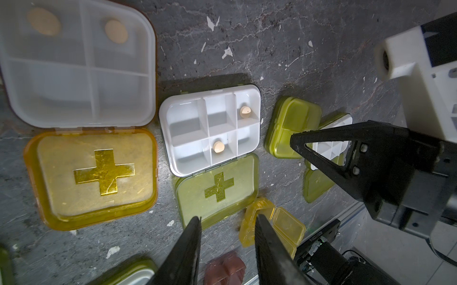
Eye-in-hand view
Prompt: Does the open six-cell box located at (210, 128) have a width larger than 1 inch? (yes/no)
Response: Yes.

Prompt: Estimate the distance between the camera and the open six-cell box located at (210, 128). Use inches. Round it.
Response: 5 inches.

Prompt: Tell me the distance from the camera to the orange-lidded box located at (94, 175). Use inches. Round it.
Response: 5 inches.

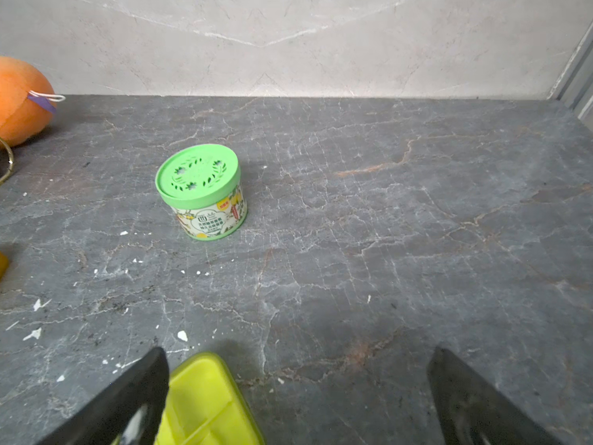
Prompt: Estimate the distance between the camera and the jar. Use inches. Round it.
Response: 8 inches.

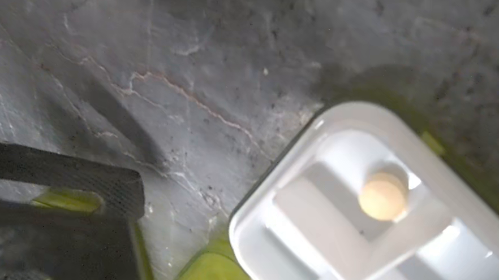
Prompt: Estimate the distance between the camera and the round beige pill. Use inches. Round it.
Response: 4 inches.

